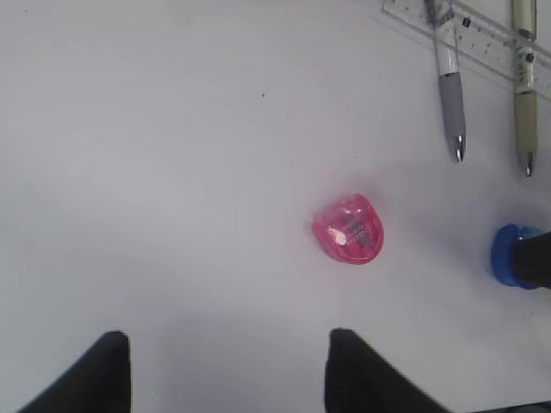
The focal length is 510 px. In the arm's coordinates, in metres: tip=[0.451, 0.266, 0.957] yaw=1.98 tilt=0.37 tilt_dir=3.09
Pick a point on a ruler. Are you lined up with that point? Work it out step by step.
Ruler: at (490, 44)
Where the gripper would land: (170, 273)
Offset right in the image ~ 0.207 m
Offset up in the image ~ 0.148 m
Image right, in the arm's axes = (cos(yaw), sin(yaw)) = (cos(1.98), sin(1.98)) = (-0.398, 0.917)
Image up, in the arm's axes = (-sin(yaw), cos(yaw)) = (-0.917, -0.398)
Move = offset right * image right + offset up * image up = 0.207 * (-0.398, 0.917) + 0.148 * (-0.917, -0.398) = (-0.218, 0.131) m
Goal = tip + move = (0.451, 0.266) + (-0.218, 0.131) = (0.233, 0.397) m
Length of the move = sqrt((-0.218)**2 + 0.131**2) = 0.254 m
Lined up (within 0.02 m)? 0.254 >= 0.02, so no
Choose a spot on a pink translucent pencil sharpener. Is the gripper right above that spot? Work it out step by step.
Pink translucent pencil sharpener: at (348, 233)
Where the gripper would land: (170, 273)
Offset right in the image ~ 0.108 m
Offset up in the image ~ 0.024 m
Image right, in the arm's axes = (cos(yaw), sin(yaw)) = (cos(1.98), sin(1.98)) = (-0.398, 0.917)
Image up, in the arm's axes = (-sin(yaw), cos(yaw)) = (-0.917, -0.398)
Move = offset right * image right + offset up * image up = 0.108 * (-0.398, 0.917) + 0.024 * (-0.917, -0.398) = (-0.065, 0.089) m
Goal = tip + move = (0.451, 0.266) + (-0.065, 0.089) = (0.386, 0.355) m
Length of the move = sqrt((-0.065)**2 + 0.089**2) = 0.110 m
Lined up (within 0.02 m)? 0.110 >= 0.02, so no
